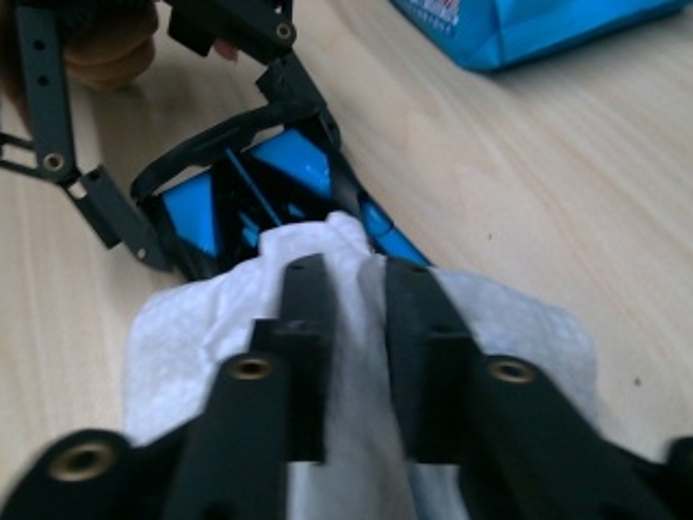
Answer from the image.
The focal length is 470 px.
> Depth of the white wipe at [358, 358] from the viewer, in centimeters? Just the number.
8.5
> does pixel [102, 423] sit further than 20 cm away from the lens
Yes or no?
no
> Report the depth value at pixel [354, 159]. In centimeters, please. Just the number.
19.0
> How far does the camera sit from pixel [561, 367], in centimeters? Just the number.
10.2
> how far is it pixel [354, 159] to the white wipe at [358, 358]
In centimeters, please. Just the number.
12.0
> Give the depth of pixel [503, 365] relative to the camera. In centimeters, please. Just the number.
6.5
